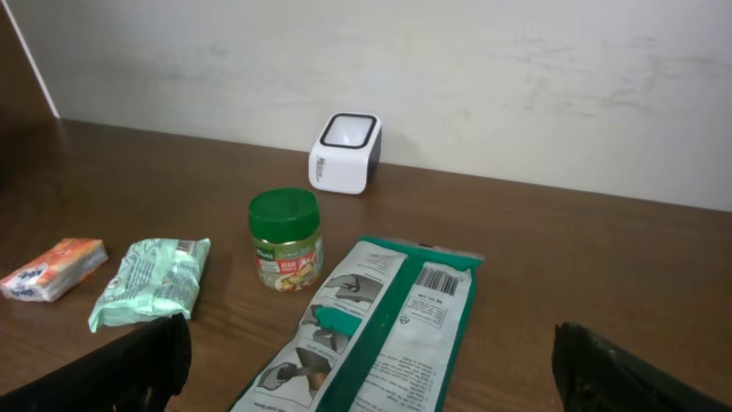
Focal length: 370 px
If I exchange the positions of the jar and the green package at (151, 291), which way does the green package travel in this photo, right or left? right
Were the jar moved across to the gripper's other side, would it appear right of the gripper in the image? yes
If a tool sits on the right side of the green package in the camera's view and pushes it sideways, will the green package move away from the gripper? yes
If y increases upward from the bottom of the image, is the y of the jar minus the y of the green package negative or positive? positive
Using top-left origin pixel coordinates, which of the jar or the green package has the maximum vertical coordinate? the green package
